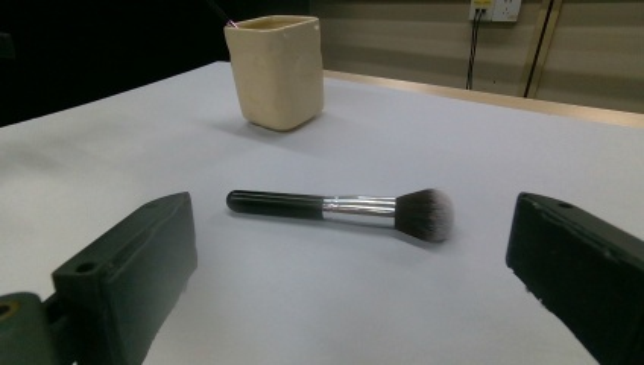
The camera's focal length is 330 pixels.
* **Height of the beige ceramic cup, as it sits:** 10.7 centimetres
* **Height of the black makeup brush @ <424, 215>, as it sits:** 2.6 centimetres
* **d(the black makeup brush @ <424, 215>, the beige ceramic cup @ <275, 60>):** 21.1 centimetres
